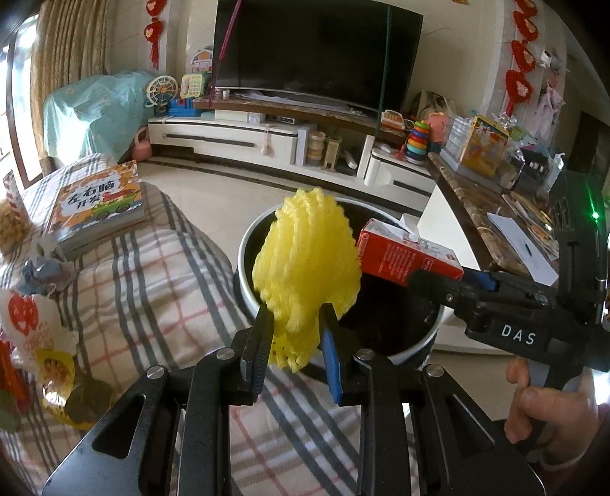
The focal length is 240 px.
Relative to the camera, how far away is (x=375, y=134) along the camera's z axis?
3.465 ft

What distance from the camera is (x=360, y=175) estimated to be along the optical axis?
1.25 meters

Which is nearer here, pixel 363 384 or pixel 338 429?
pixel 363 384

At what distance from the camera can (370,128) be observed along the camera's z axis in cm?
103.8

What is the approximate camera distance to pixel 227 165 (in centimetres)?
140.9

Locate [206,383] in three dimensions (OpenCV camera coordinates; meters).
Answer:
(-0.027, 0.040, 0.060)

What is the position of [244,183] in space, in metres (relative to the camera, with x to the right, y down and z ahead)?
(-0.284, -0.395, 1.320)

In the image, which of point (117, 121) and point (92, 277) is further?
point (117, 121)

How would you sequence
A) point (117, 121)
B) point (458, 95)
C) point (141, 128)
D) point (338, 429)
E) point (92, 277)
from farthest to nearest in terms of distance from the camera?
point (141, 128), point (117, 121), point (458, 95), point (92, 277), point (338, 429)

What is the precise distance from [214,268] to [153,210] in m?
0.15

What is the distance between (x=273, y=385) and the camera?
14.1cm

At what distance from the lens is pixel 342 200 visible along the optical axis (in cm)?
27.7

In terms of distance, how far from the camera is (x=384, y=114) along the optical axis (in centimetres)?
102.8

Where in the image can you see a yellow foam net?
(305,260)

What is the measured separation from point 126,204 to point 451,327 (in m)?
0.88

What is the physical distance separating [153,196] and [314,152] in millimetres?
1102

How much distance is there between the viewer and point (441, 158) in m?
0.77

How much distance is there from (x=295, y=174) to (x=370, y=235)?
4.071ft
